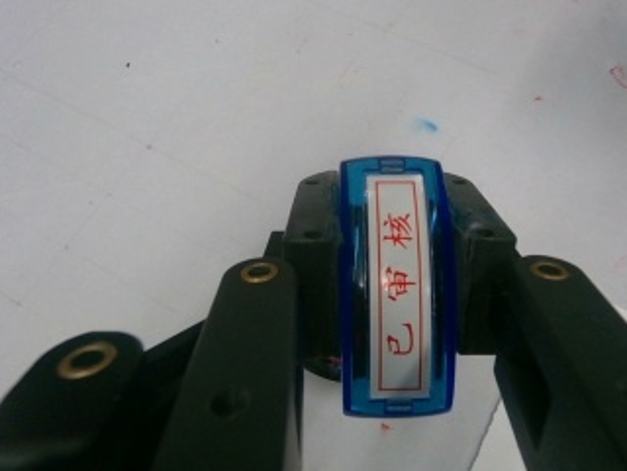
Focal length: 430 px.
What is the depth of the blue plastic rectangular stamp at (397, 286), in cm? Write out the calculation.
Actual span ≈ 2.3 cm
Endpoints: (341, 286), (453, 286)
Span in the image = 453 − 341 = 112 px
Depth = focal length × actual span / span in the image = 430 × 2.3 / 112 = 8.8 cm
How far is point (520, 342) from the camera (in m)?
0.076
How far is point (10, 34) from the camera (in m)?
0.235
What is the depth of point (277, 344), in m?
0.061
